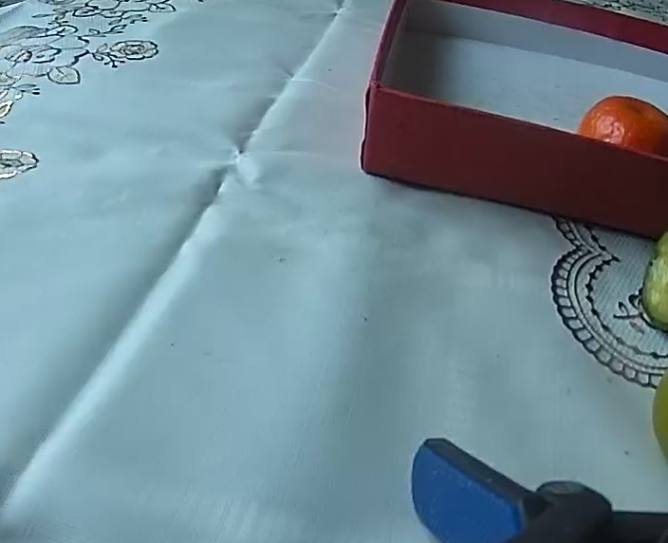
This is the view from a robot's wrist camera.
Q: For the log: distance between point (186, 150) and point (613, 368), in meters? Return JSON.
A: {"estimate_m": 0.171}
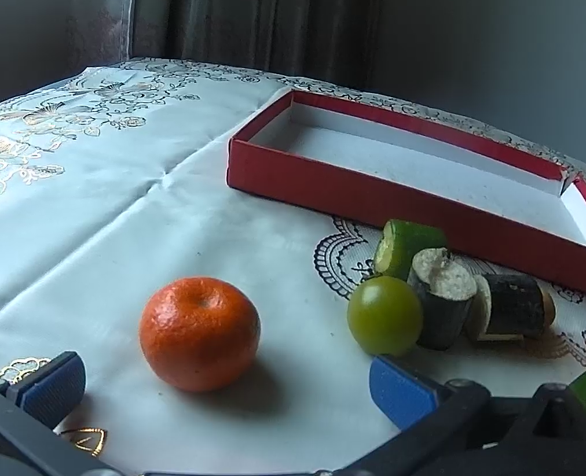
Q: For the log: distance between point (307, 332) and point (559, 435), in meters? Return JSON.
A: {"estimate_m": 0.124}
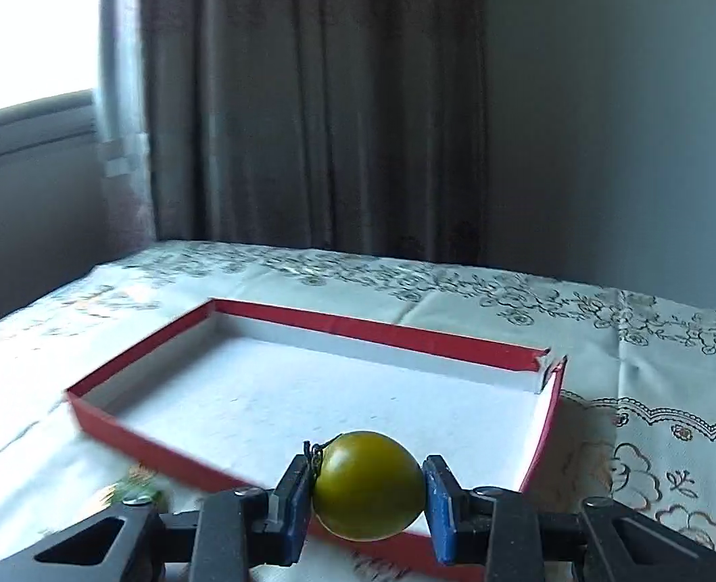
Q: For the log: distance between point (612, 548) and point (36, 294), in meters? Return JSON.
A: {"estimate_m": 1.044}
